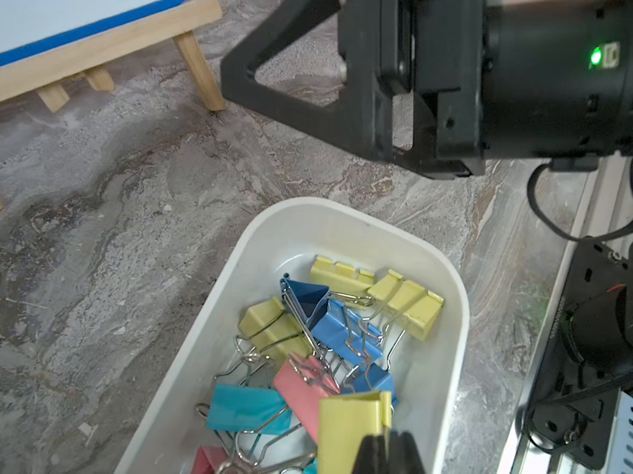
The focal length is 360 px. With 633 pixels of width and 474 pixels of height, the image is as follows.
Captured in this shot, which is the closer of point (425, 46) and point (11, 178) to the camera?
point (425, 46)

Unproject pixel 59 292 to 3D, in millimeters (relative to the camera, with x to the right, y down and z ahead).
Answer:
(-176, 37, 296)

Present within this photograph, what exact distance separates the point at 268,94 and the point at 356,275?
0.187 metres

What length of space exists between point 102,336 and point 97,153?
14.4 cm

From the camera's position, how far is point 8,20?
254 millimetres

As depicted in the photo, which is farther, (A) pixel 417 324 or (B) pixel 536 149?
(A) pixel 417 324

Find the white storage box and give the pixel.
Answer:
[461, 313]

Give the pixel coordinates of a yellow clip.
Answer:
[349,431]

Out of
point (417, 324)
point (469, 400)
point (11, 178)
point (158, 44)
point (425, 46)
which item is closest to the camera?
point (425, 46)

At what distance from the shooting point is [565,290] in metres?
0.315

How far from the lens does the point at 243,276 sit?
25.6 cm

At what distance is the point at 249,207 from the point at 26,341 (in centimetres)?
16.7

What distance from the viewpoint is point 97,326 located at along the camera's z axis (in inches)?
11.35

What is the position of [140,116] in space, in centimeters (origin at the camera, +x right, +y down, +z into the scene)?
(-14.9, -10.0, 35.8)

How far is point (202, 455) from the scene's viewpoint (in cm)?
21.8

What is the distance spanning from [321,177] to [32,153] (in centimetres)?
22.5

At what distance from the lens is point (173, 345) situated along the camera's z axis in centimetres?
28.5

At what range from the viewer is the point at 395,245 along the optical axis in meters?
0.272

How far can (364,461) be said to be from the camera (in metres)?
0.079
